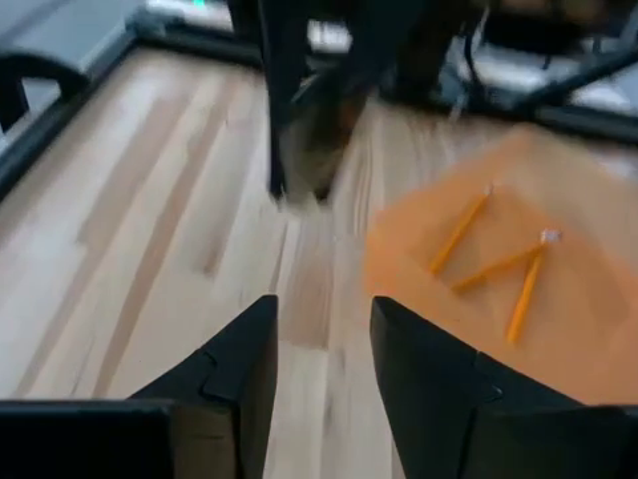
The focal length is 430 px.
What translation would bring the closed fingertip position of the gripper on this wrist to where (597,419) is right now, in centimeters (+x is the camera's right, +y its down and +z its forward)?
(2.2, -0.3, -6.9)

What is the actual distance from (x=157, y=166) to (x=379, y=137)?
252 mm

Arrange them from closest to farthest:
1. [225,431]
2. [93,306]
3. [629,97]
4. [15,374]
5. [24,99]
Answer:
[225,431], [15,374], [93,306], [24,99], [629,97]

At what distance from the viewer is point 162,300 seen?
1.012 ft

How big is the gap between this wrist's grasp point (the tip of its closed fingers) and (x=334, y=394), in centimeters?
19.6

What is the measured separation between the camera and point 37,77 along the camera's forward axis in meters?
0.418

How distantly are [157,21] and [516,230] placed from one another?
20.35 inches

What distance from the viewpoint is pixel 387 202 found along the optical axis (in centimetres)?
43.1

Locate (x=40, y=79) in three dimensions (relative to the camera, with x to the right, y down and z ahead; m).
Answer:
(-0.285, -0.164, 0.421)

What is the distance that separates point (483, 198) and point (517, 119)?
19.6 centimetres

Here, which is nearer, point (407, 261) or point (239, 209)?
point (407, 261)

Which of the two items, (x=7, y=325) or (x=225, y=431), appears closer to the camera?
(x=225, y=431)

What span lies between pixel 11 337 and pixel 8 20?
2847mm

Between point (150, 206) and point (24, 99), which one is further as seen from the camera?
point (24, 99)

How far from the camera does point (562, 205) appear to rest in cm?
45.2

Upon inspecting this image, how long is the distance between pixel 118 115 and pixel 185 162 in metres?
0.106

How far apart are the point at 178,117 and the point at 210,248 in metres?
0.190

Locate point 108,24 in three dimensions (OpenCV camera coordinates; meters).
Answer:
(-1.242, -1.267, 2.457)

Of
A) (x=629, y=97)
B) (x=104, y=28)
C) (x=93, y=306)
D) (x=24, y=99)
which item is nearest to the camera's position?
(x=93, y=306)

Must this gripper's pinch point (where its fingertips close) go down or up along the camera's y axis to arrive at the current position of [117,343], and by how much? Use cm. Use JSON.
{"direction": "down", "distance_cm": 5.0}

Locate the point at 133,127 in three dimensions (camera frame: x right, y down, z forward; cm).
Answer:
(-19.3, -11.7, 43.6)

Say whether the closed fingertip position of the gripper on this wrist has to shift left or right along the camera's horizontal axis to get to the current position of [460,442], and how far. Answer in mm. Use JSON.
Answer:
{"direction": "right", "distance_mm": 17}

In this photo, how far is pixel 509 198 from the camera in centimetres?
46.6

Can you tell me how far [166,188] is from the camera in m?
0.386

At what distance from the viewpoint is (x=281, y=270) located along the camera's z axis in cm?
34.8

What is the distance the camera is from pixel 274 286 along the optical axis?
0.337m

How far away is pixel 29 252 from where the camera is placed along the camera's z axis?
31.2cm
